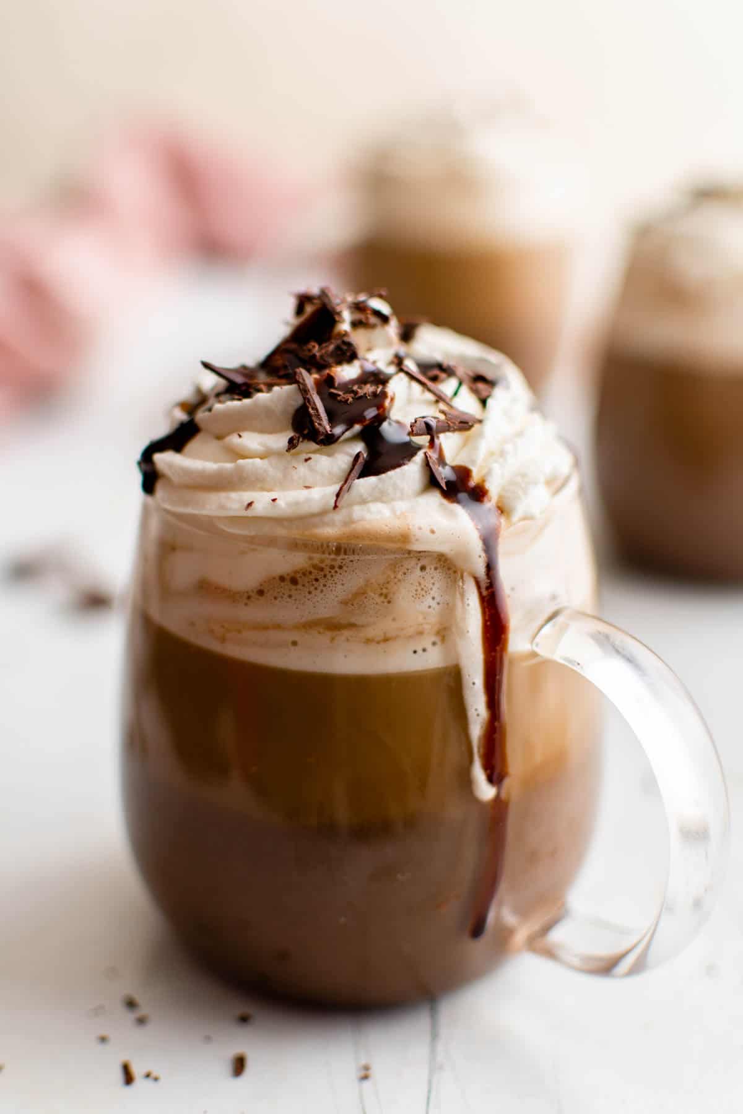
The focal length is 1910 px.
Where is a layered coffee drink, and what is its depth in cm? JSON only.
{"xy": [358, 663], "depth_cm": 34.6}
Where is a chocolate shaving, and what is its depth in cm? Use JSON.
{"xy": [422, 379], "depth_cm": 36.5}
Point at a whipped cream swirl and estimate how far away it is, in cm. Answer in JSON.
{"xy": [368, 455], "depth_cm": 34.7}
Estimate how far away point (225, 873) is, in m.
0.365
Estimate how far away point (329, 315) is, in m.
0.380
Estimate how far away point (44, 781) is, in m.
0.475
